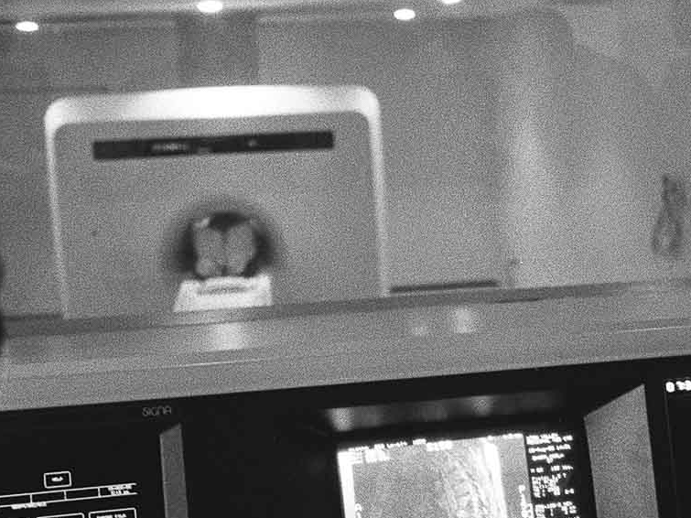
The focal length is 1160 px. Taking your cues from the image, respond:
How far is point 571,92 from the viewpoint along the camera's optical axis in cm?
299

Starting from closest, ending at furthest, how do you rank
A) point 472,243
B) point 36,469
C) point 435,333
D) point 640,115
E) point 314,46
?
1. point 36,469
2. point 435,333
3. point 640,115
4. point 314,46
5. point 472,243

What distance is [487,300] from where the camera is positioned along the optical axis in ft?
6.97

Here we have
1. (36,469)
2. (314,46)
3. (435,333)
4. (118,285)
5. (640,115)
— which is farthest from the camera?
(314,46)

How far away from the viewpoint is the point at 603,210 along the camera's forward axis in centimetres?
303

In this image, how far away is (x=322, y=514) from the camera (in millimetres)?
1247

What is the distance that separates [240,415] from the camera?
4.11 feet

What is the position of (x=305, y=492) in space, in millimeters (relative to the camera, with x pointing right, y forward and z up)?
(-43, 1246, -253)

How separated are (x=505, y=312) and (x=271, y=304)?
1.40 ft

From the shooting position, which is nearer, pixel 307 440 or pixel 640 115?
pixel 307 440

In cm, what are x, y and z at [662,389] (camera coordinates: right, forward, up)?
(36, 128, -15)

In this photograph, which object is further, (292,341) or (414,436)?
(292,341)

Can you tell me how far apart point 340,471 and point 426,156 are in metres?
2.54

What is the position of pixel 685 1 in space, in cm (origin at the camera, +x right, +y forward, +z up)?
(70, 237, 53)

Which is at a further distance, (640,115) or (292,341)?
(640,115)

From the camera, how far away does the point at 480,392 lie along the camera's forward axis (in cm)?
127

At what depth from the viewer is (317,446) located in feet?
4.15

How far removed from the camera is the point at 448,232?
178 inches

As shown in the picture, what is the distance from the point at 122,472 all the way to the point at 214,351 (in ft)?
0.89

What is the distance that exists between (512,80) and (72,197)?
1.43m

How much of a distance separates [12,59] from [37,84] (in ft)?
0.21

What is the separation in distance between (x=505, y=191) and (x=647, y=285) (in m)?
1.77

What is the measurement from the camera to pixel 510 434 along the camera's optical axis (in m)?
1.29
